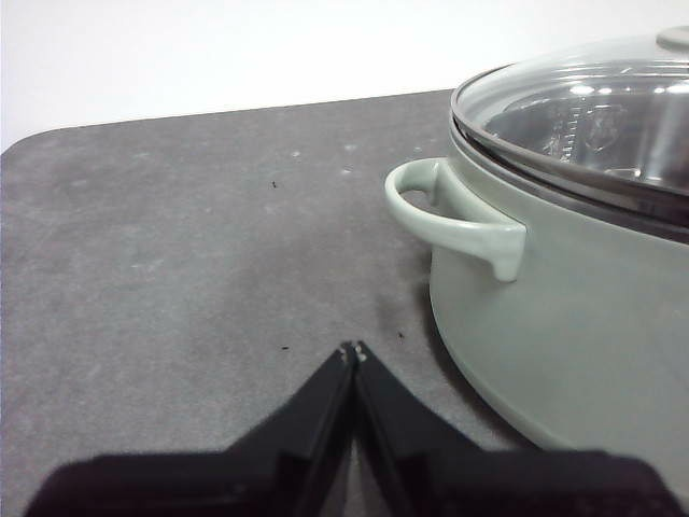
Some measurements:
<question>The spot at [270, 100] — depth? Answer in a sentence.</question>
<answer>The picture puts the spot at [270, 100] at a depth of 73.4 cm.</answer>
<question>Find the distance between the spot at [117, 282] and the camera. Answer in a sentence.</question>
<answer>The spot at [117, 282] appears at a camera distance of 37.7 cm.</answer>
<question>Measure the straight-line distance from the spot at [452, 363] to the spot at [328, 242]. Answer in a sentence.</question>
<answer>The segment joining the spot at [452, 363] and the spot at [328, 242] has a length of 16.2 cm.</answer>
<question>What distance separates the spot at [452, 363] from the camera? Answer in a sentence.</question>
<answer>The spot at [452, 363] appears at a camera distance of 28.9 cm.</answer>
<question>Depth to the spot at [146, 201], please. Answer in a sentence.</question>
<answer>Along the camera's viewing axis, the spot at [146, 201] is 49.1 cm out.</answer>
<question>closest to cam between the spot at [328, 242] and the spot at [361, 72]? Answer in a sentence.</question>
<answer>Of the two, the spot at [328, 242] and the spot at [361, 72], the one nearest the camera is the spot at [328, 242].</answer>
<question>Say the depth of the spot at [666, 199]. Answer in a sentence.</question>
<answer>From where the picture was taken, the spot at [666, 199] is about 14.4 cm away.</answer>
